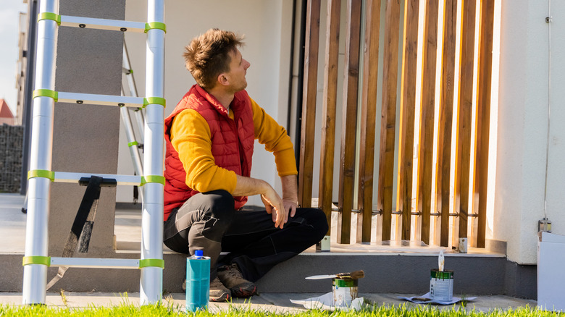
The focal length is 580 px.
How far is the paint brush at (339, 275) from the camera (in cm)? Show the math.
Edge pixels: (305, 279), (364, 272)
Real size across the line of sight ≈ 23.4 cm
Apparent size = √((364 - 305)² + (279 - 272)²) = 59 px
Depth = focal length · real size / apparent size = 580 · 23.4 / 59 = 230.0 cm
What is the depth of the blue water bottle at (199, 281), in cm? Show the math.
Edge pixels: (197, 249), (195, 312)
Real size across the line of sight ≈ 20.9 cm
Apparent size = √((197 - 195)² + (312 - 249)²) = 63 px
Depth = focal length · real size / apparent size = 580 · 20.9 / 63 = 192.4 cm
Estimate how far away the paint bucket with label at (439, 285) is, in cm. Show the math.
Edge pixels: (437, 268), (437, 300)
Real size across the line of sight ≈ 13.7 cm
Apparent size = 300 - 268 = 32 px
Depth = focal length · real size / apparent size = 580 · 13.7 / 32 = 248.3 cm
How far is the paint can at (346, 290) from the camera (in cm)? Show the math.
Edge pixels: (345, 278), (345, 307)
Real size across the line of sight ≈ 10.9 cm
Apparent size = 307 - 278 = 29 px
Depth = focal length · real size / apparent size = 580 · 10.9 / 29 = 218.0 cm
